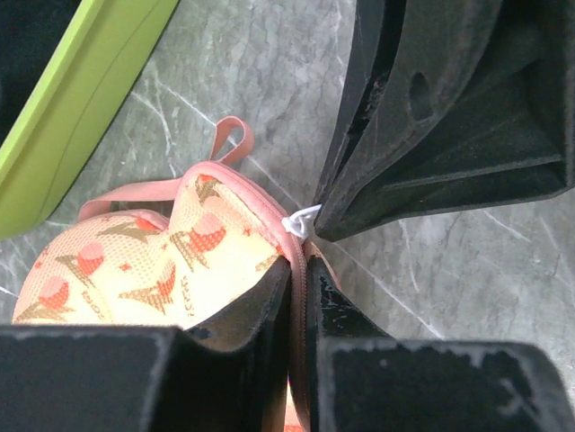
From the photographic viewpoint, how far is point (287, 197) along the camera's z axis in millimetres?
273

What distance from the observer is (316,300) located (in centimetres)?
9.7

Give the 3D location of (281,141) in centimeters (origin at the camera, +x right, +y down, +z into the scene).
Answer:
(-0.4, -5.3, 27.7)

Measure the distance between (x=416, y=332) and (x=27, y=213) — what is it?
0.305 meters

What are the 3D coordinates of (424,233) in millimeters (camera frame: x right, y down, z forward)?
(86, 11, 237)

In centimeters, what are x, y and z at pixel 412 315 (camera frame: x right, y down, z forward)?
(7.8, 6.2, 23.6)

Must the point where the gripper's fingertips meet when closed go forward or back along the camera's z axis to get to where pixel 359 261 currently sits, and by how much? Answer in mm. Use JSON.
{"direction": "forward", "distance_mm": 102}

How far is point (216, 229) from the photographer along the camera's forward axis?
0.194m

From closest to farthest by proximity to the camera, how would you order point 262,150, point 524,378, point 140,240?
point 524,378 < point 140,240 < point 262,150

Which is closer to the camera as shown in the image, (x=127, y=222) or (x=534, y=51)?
(x=534, y=51)

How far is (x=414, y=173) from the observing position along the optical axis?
10.5 centimetres

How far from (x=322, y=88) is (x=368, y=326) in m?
0.218

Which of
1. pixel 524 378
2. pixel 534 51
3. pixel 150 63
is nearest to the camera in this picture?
pixel 524 378

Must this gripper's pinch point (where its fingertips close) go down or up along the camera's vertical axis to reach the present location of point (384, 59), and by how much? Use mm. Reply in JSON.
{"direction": "up", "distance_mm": 54}

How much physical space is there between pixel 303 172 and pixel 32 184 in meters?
0.200

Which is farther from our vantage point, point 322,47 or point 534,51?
point 322,47

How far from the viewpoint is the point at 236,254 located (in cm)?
18.7

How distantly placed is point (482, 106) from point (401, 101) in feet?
0.083

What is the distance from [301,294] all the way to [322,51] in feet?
0.668

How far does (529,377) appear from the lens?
3.0 cm

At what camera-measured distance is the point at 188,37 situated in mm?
314

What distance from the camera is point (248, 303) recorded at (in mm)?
96

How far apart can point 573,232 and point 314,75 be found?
191 millimetres

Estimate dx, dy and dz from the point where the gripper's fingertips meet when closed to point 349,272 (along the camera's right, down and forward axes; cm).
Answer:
(3.5, 1.8, 10.3)

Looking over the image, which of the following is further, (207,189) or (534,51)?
(207,189)

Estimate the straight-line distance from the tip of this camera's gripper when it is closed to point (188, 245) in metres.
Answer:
0.080

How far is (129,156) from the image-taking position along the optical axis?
0.327 meters
